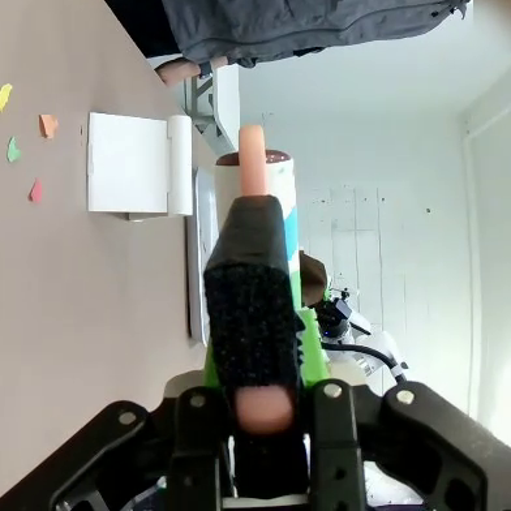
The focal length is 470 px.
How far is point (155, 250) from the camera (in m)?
0.696
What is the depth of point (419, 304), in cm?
389.4
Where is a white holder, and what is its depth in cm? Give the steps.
Pixel: (138, 155)
Edge pixels: (87, 166), (192, 166)
Span in the image = 192 - 87 = 105 px
Real span: about 11.1 cm
Depth = focal length * real span / span in the image = 470 * 11.1 / 105 = 49.7 cm
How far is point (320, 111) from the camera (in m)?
4.153
